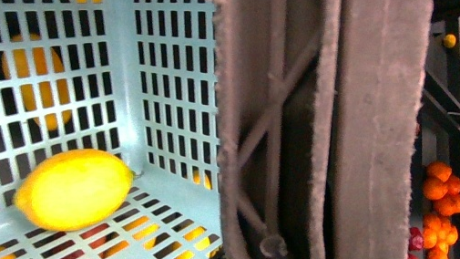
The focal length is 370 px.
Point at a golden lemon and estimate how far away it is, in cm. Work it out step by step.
Pixel: (74, 189)
Edge pixels: (46, 161), (104, 219)
Span in pixels = √((104 − 46)² + (219 − 161)²) = 82 px
Actual span ≈ 6.7 cm
Depth = focal length × actual span / span in pixels = 370 × 6.7 / 82 = 30.2 cm
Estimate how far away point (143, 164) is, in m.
0.373
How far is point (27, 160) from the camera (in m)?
0.300
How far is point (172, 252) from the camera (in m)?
0.281
